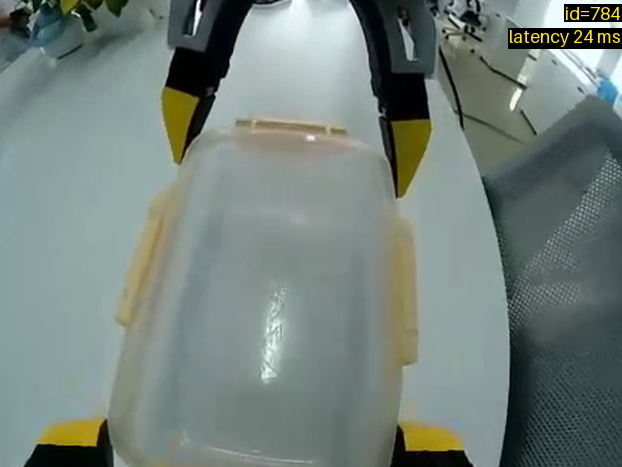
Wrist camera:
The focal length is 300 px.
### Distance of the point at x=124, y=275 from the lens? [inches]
Roughly 7.0 inches

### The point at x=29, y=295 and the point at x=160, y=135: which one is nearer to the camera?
The point at x=29, y=295

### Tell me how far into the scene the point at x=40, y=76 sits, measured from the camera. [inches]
Roughly 15.1 inches

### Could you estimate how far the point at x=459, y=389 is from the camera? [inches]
Roughly 6.4 inches

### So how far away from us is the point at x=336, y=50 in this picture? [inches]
Roughly 15.2 inches

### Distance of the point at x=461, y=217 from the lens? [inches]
Roughly 9.4 inches

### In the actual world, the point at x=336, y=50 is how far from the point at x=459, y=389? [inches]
Roughly 17.1 inches

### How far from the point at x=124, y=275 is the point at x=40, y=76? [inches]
Roughly 24.4 inches

